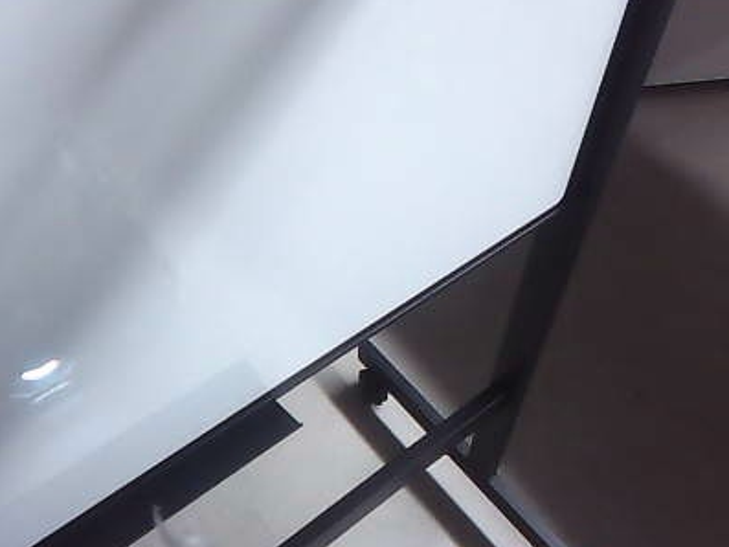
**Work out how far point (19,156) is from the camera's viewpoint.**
32.8 cm

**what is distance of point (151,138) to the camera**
36.9 cm

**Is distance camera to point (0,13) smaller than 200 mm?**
No

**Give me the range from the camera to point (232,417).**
59.0 cm

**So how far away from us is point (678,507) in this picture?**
130.0 cm

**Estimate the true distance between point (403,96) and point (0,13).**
24.3 cm

